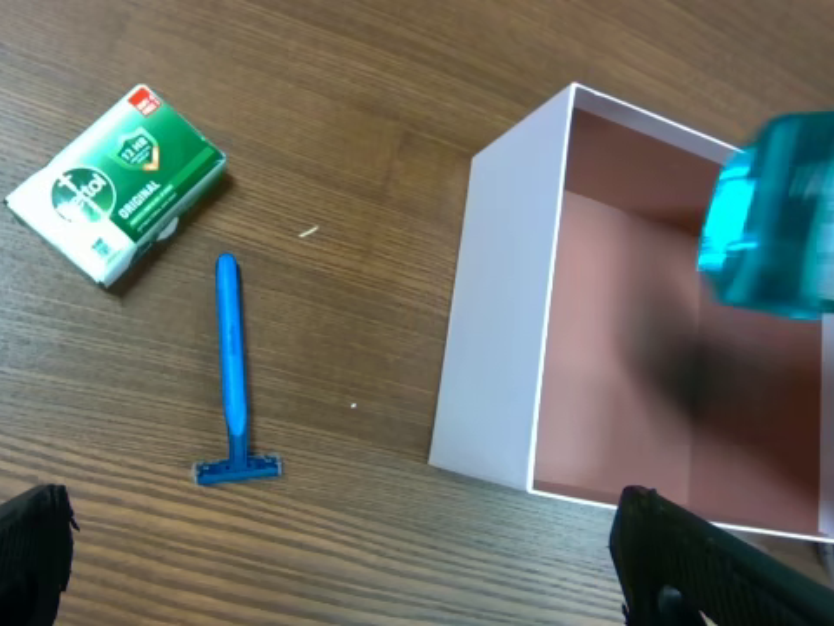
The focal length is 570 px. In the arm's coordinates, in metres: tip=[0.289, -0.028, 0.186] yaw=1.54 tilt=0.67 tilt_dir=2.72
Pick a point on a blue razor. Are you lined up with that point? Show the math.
Blue razor: pixel (245, 466)
Spot straight below the gripper: (229, 441)
Error right in the image ≈ 0.009 m
Error up in the image ≈ -0.012 m
Image right, in the arm's axes = (cos(yaw), sin(yaw)) = (cos(1.54), sin(1.54)) = (0.031, 1.000)
Image up, in the arm's axes = (-sin(yaw), cos(yaw)) = (-1.000, 0.031)
Move = error right * image right + error up * image up = 0.009 * (0.031, 1.000) + (-0.012) * (-1.000, 0.031) = (0.012, 0.009) m
Goal = tip + move = (0.289, -0.028) + (0.012, 0.009) = (0.301, -0.019) m
Distance to move = sqrt(0.012^2 + 0.009^2) = 0.015 m
Lined up (within 0.02 m)? 0.015 < 0.02, so yes
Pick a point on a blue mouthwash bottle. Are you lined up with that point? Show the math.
Blue mouthwash bottle: pixel (801, 228)
Spot straight below the gripper: (229, 441)
Error right in the image ≈ 0.174 m
Error up in the image ≈ 0.078 m
Image right, in the arm's axes = (cos(yaw), sin(yaw)) = (cos(1.54), sin(1.54)) = (0.031, 1.000)
Image up, in the arm's axes = (-sin(yaw), cos(yaw)) = (-1.000, 0.031)
Move = error right * image right + error up * image up = 0.174 * (0.031, 1.000) + 0.078 * (-1.000, 0.031) = (-0.073, 0.176) m
Goal = tip + move = (0.289, -0.028) + (-0.073, 0.176) = (0.216, 0.148) m
Distance to move = sqrt((-0.073)^2 + 0.176^2) = 0.191 m
Lined up (within 0.02 m)? 0.191 >= 0.02, so no
